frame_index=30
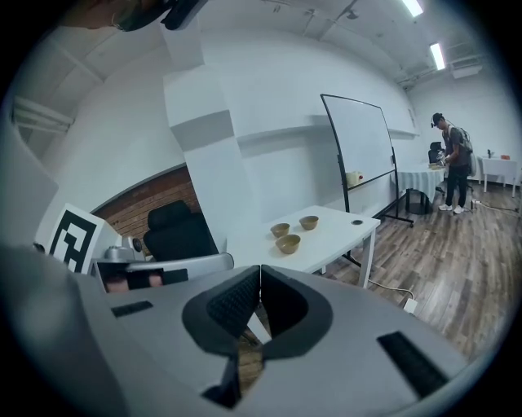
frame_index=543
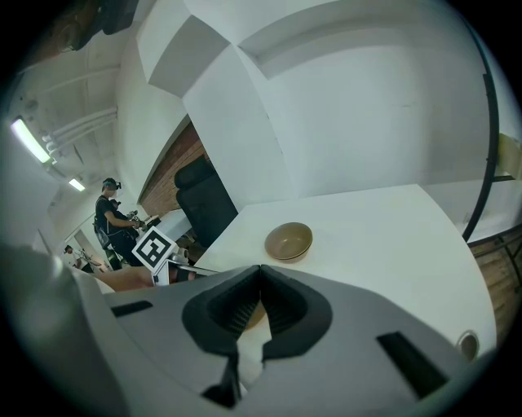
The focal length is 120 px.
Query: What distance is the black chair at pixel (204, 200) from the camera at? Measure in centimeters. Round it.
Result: 89 centimetres.
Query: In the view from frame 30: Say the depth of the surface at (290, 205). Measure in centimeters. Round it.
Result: 121 centimetres.
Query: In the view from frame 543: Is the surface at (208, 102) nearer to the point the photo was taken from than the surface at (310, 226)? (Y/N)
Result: N.
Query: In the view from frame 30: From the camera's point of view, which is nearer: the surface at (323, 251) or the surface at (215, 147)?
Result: The surface at (323, 251).
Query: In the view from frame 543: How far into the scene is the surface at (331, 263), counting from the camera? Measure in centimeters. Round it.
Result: 24 centimetres.
